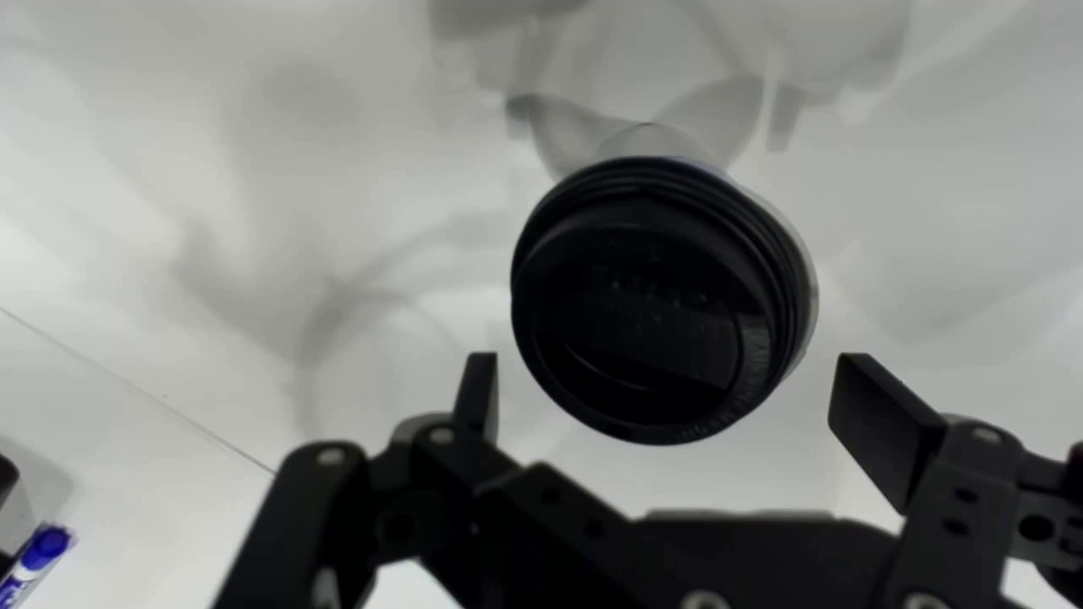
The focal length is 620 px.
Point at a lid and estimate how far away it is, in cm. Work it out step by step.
Location: (643, 314)
Edges: (542, 200), (766, 397)
Size in pixels = √((766 - 542)² + (397 - 200)²) = 298 px
Real size ≈ 7.5 cm
Depth = focal length · real size / size in pixels = 620 · 7.5 / 298 = 15.6 cm
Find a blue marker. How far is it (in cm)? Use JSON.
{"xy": [38, 553], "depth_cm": 36.1}
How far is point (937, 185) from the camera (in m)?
0.234
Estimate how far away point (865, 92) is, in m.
0.219
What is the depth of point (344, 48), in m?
0.221
